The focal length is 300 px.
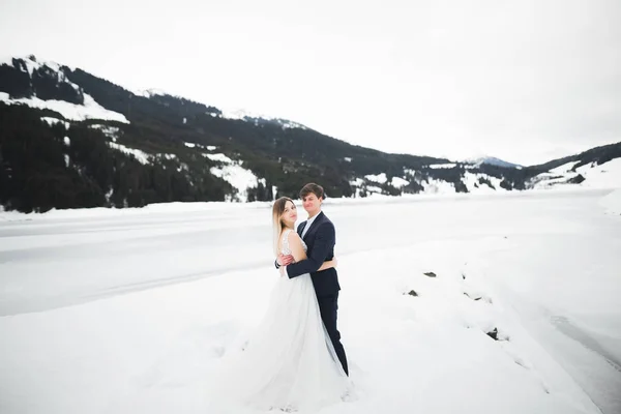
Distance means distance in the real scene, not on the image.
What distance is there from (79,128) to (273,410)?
248 feet

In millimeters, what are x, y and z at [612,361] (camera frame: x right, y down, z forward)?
(5409, 2774, 5367)

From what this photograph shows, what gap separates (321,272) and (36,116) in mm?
76094

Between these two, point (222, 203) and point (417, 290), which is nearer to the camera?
point (417, 290)

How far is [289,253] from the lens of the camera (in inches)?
123

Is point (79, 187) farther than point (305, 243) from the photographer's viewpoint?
Yes

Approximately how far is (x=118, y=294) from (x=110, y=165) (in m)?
56.4

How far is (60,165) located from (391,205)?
58289mm

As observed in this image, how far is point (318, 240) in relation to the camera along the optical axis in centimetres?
301

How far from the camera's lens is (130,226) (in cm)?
2606

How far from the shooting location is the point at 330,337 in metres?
3.46

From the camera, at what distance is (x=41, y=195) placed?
128 ft

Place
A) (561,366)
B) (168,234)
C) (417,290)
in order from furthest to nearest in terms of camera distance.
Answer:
1. (168,234)
2. (417,290)
3. (561,366)

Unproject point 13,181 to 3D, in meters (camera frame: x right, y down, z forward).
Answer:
(-38.85, -3.32, 39.22)

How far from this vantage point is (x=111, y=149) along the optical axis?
60.0 meters

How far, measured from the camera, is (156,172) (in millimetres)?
61625

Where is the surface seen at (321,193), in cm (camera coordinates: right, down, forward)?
(12, -15, 321)

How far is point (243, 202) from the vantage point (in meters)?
72.5

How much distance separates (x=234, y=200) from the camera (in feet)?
243

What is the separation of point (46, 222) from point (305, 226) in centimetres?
3847

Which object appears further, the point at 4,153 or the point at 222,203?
the point at 222,203

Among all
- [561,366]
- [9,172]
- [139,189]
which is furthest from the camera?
[139,189]

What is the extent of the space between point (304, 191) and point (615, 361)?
6626mm
